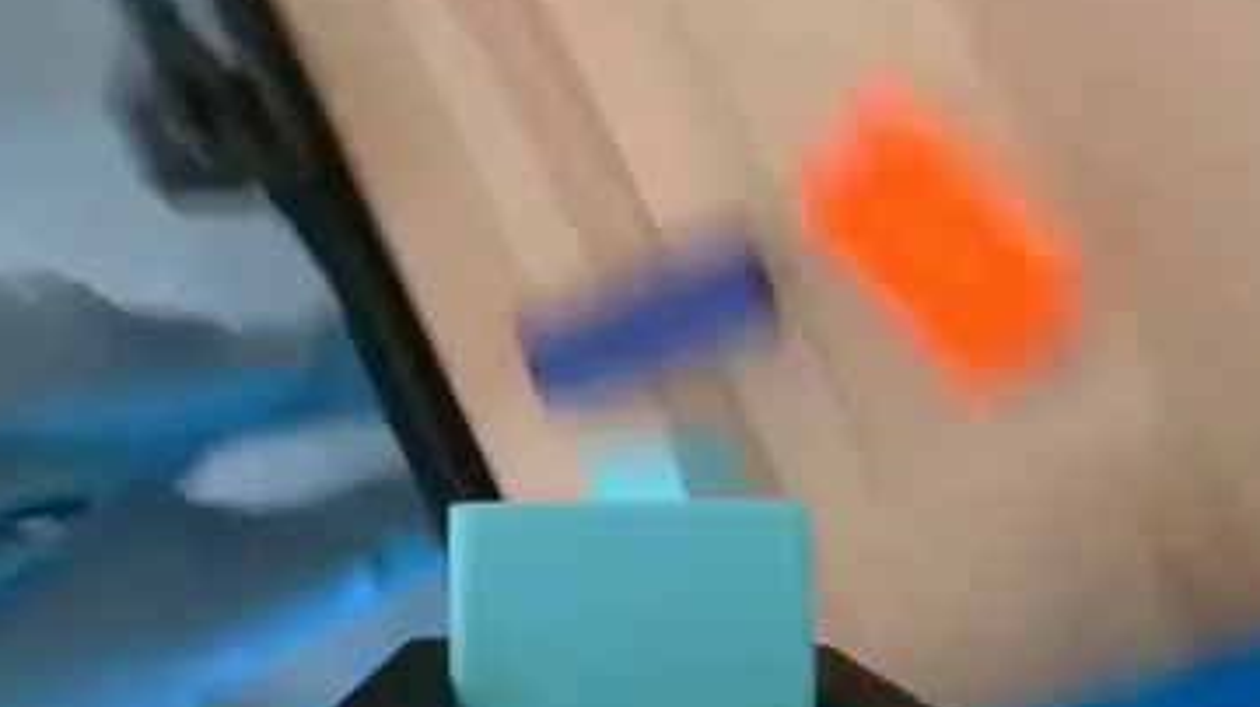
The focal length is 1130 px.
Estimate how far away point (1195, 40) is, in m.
0.222
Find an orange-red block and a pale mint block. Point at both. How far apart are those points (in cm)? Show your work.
Orange-red block: at (936, 236), depth ~ 24.1 cm
Pale mint block: at (635, 673), depth ~ 8.9 cm
Difference across the image ~ 10.5 cm
Depth difference = 24.1 - 8.9 = 15.2 cm
Distance = sqrt(difference across the image**2 + depth difference**2) = sqrt(10.5**2 + 15.2**2) = 18.5 cm
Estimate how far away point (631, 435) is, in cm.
32.5
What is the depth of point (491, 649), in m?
0.090
